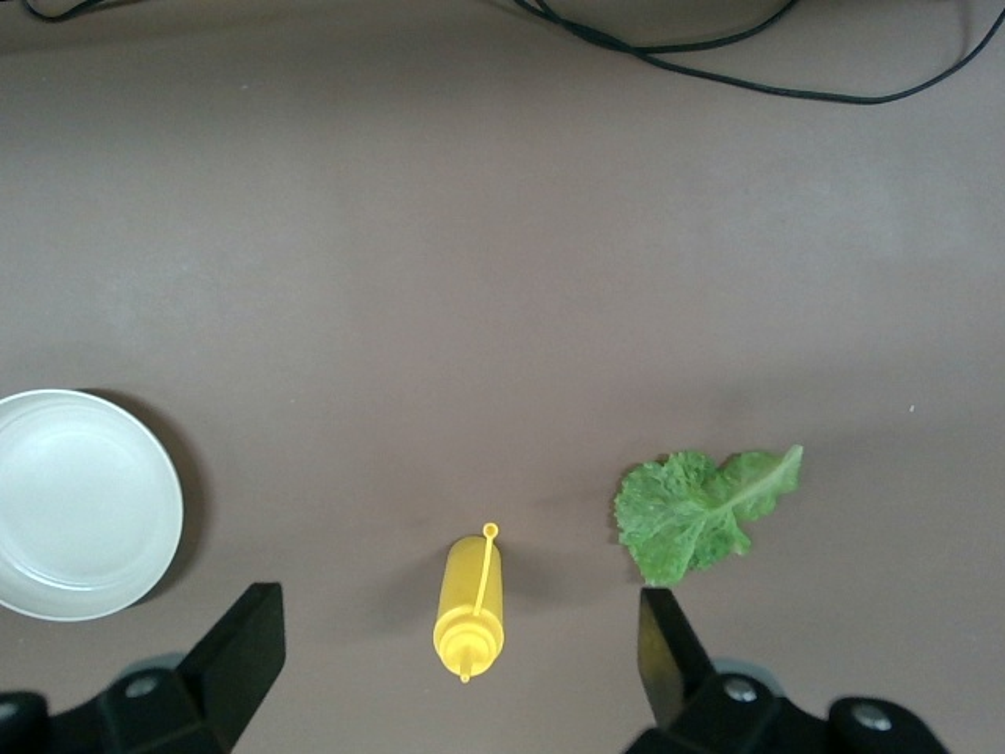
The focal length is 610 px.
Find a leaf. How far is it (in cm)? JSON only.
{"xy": [682, 506], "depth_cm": 53.1}
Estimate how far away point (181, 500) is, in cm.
51.1
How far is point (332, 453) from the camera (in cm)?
53.3
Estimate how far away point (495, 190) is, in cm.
51.7
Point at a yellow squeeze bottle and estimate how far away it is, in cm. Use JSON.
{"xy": [468, 621], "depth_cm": 40.6}
